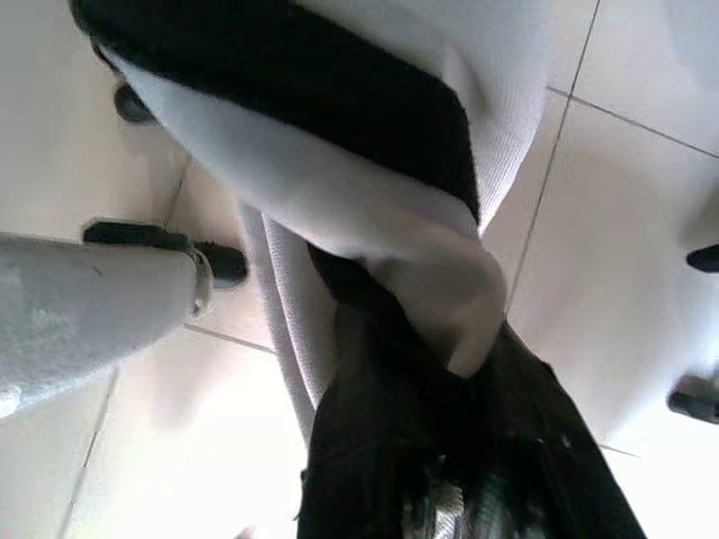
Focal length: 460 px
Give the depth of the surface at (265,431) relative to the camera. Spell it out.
seventy centimetres
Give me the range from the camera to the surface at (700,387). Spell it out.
eighty-one centimetres
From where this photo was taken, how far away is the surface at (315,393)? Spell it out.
nine centimetres
